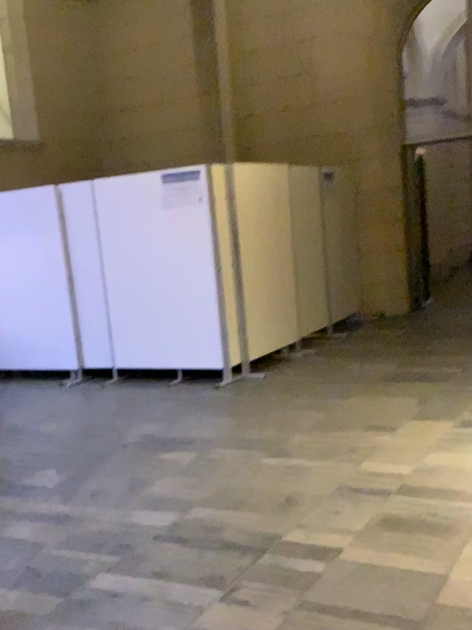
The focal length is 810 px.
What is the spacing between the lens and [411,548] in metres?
3.45

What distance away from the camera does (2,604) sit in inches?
124

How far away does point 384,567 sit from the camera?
328 cm

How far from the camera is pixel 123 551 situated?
363 centimetres

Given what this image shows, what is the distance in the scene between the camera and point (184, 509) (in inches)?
162

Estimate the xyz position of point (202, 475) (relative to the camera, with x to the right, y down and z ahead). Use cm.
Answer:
(-19, 93, 464)

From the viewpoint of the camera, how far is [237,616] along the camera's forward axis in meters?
2.94

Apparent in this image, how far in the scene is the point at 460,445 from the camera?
15.6ft

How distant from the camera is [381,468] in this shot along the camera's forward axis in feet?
14.8

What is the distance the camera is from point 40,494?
4542 millimetres
